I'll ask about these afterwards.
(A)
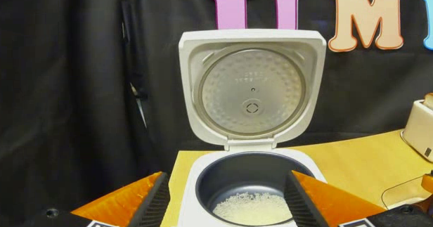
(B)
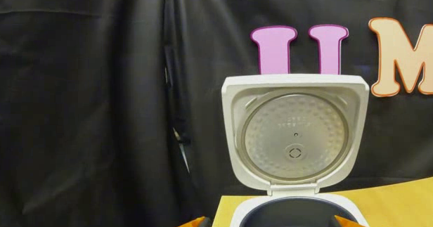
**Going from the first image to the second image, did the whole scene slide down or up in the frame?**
down

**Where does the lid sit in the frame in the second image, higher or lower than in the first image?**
lower

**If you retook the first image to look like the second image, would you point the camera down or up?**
up

